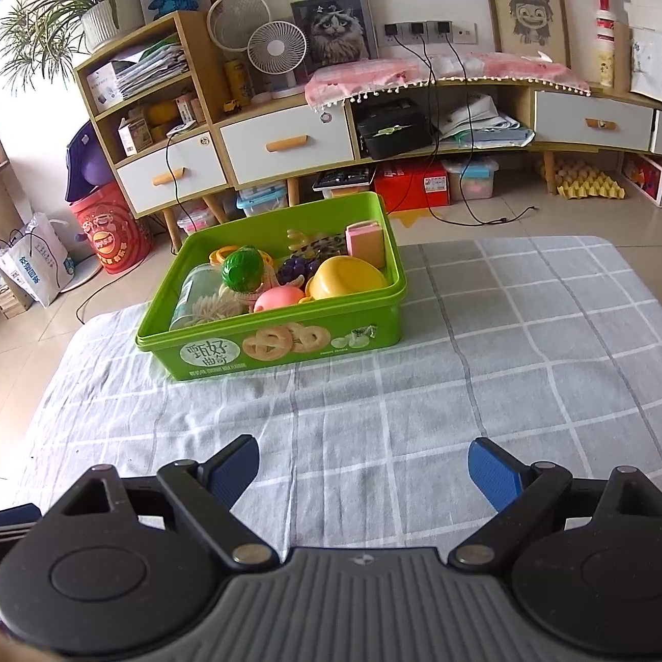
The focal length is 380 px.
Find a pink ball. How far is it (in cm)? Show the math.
Pixel: (279, 300)
Edge pixels: (256, 301), (303, 291)
Size in the image = √((303 - 256)² + (301 - 291)²) = 48 px
Real size ≈ 4.3 cm
Distance from the camera = focal length × real size / size in the image = 380 × 4.3 / 48 = 34.0 cm
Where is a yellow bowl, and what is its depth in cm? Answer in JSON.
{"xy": [348, 277], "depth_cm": 31.6}
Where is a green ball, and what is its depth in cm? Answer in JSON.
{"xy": [242, 269], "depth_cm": 32.1}
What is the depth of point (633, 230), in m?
0.934
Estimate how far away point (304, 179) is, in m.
1.141
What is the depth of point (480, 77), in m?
0.804
